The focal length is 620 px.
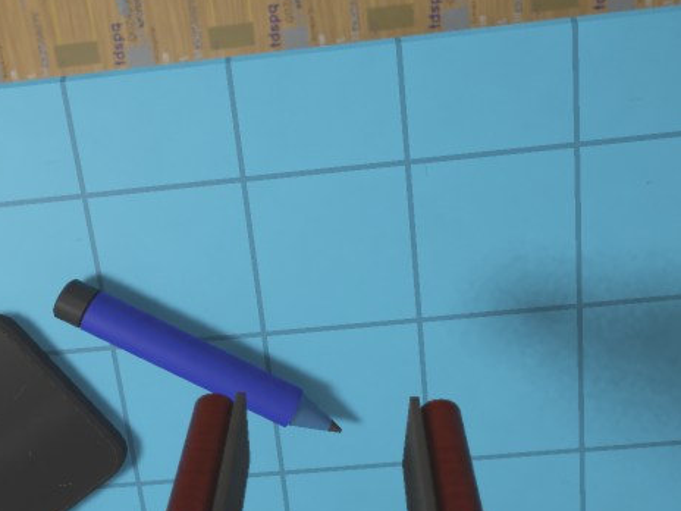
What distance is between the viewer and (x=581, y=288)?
0.218m

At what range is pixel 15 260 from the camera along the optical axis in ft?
0.710

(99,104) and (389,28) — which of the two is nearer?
(99,104)

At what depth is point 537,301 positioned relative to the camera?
21.9 cm

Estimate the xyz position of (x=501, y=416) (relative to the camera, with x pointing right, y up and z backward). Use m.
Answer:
(0.058, -0.059, -0.229)

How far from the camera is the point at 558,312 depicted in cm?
22.0

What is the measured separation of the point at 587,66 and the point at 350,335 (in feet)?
0.388

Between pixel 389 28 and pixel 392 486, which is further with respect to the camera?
pixel 389 28

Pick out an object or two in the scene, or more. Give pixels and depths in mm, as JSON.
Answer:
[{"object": "marker", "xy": [187, 356], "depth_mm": 209}]

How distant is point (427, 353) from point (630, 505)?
0.321 ft

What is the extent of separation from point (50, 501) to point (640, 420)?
0.219 metres

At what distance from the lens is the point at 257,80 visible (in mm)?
203

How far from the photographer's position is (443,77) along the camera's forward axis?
0.664 ft

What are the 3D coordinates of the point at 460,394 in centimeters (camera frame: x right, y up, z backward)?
(4.3, -5.0, -22.7)

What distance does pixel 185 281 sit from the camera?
21.8 centimetres

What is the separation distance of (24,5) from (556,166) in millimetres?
882

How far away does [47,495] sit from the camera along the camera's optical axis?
228 mm

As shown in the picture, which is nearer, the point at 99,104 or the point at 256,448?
the point at 99,104
